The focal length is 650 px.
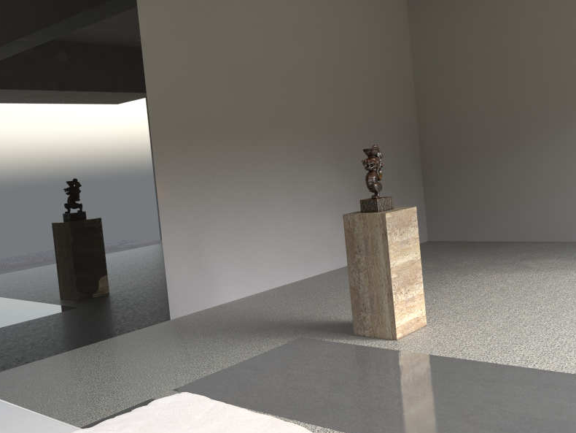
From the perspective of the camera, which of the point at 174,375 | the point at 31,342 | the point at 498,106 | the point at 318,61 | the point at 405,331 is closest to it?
the point at 174,375

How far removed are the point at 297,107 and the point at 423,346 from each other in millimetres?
2889

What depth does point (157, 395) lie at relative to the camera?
10.0 ft

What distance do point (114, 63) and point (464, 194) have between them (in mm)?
4130

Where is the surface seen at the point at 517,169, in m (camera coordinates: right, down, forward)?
(2.34, -0.48, 6.54)

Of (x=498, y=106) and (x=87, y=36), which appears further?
(x=498, y=106)

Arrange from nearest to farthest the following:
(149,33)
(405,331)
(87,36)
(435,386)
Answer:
(435,386)
(405,331)
(87,36)
(149,33)

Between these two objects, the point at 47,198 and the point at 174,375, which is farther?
the point at 47,198

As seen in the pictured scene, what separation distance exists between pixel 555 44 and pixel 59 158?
4.70 m

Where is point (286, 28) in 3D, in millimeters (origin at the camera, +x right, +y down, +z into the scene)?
(-16, -1643, 5592)

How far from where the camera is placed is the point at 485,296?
4368mm

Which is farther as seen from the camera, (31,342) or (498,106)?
(498,106)

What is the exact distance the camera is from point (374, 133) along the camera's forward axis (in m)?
6.58

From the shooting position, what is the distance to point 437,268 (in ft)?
18.3

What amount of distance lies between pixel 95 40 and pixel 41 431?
333cm

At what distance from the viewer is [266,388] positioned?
9.83 ft

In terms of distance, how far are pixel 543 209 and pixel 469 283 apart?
6.82 ft

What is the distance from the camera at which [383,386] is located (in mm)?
2857

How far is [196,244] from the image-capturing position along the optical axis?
480 cm

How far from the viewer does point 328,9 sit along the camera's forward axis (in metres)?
6.05

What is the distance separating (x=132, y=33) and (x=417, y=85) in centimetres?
374

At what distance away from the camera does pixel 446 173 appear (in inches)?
278

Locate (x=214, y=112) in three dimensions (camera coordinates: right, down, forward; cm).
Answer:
(-56, -80, 495)
